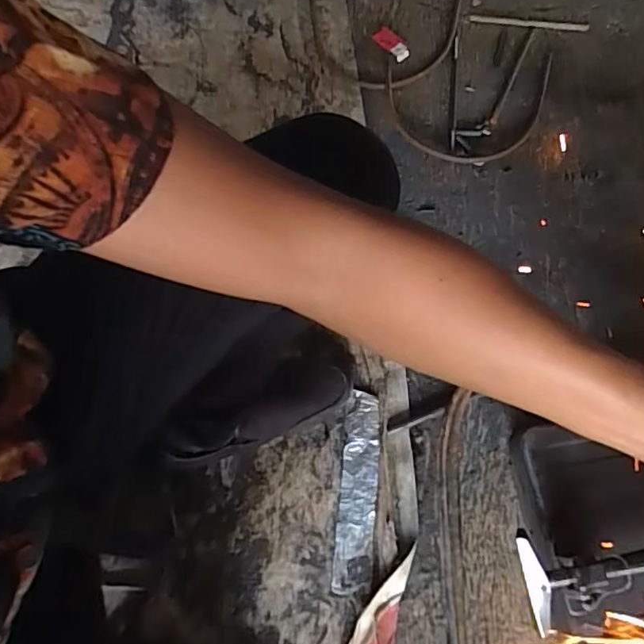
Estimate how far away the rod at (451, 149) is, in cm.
96.9
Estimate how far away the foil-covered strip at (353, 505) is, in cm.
70.5
